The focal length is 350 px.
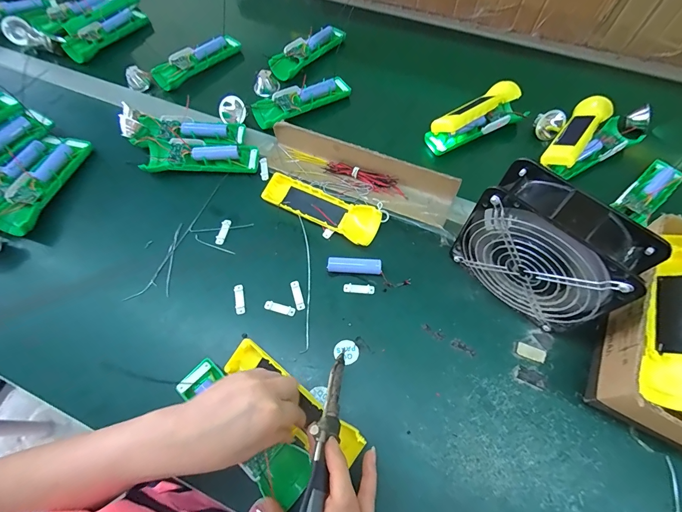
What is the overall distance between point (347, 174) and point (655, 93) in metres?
0.678

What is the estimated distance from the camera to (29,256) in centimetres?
47.9

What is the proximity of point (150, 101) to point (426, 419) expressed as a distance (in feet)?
2.206

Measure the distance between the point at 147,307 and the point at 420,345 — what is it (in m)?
0.337

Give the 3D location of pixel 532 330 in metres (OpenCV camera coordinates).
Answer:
(0.223, 0.086, 0.402)

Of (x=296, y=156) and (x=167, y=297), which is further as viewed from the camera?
(x=296, y=156)

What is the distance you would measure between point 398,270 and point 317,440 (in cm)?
22.7

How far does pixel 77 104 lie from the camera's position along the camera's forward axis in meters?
0.614

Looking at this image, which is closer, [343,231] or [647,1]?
[343,231]

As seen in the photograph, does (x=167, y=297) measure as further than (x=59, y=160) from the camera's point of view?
No

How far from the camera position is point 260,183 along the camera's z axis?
50.6 centimetres

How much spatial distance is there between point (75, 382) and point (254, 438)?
0.273 m

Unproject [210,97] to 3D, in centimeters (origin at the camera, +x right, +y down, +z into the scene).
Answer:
(-26.7, -32.4, 70.7)

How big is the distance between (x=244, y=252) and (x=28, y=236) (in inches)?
12.01

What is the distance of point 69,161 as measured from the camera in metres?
0.517

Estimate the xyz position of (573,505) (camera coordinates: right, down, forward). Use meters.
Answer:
(0.221, 0.237, 0.328)

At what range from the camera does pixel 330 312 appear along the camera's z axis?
41.8 cm

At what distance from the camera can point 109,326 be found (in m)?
0.423

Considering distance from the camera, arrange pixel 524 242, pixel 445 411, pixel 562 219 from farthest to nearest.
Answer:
1. pixel 445 411
2. pixel 524 242
3. pixel 562 219

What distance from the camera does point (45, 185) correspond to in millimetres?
489

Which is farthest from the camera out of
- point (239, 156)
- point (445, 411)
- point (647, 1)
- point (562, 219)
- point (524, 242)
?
point (647, 1)

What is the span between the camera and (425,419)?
363 mm

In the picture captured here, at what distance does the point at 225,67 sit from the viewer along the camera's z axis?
66.3 centimetres
